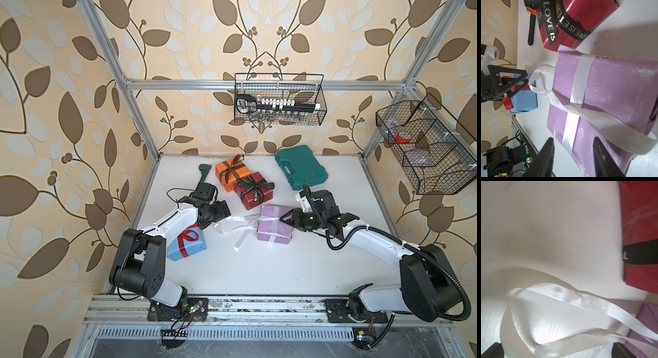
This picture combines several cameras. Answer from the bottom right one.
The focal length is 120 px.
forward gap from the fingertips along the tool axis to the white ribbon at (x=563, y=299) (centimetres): 6.8
